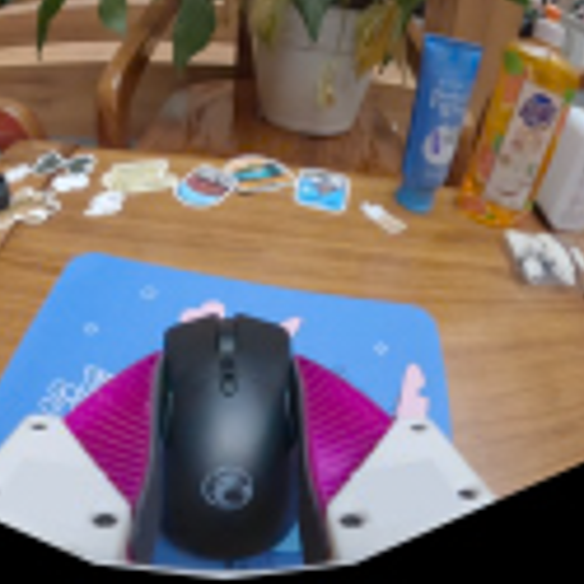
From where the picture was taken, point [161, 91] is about 117.8 cm away.
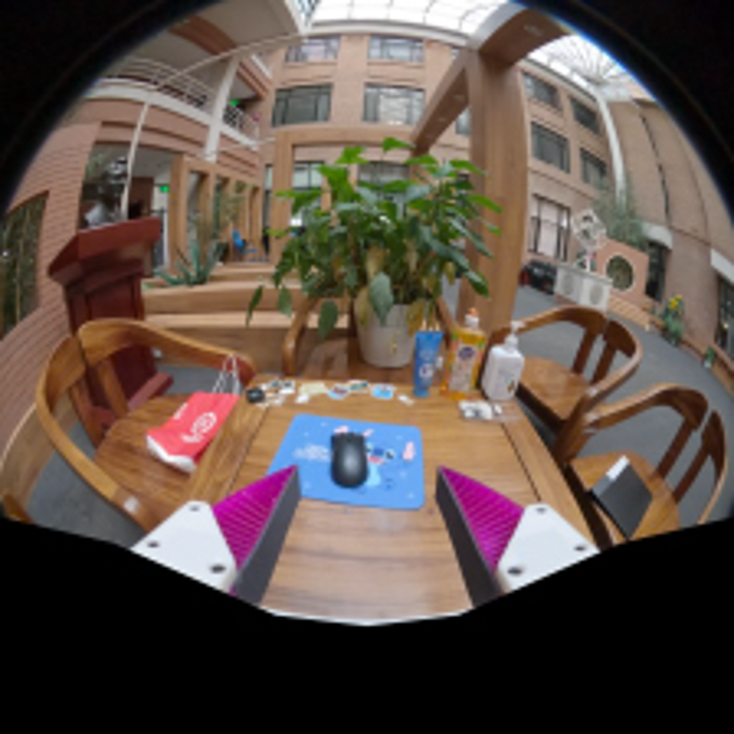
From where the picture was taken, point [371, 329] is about 106.0 cm away.
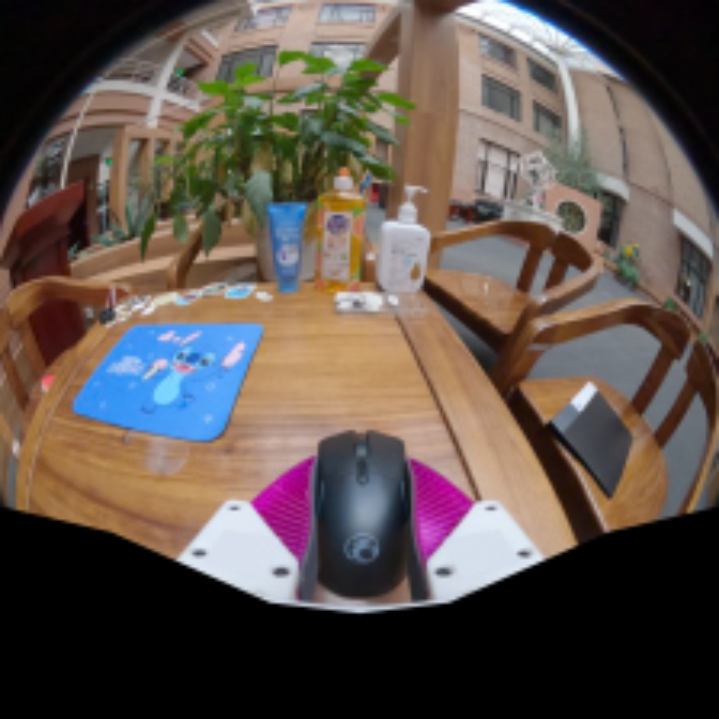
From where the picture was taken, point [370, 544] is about 10.1 cm away.
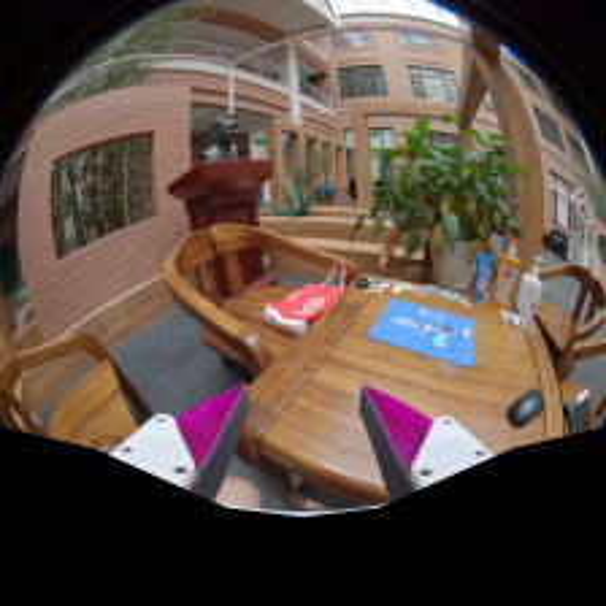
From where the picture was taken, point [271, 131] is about 448.9 cm away.
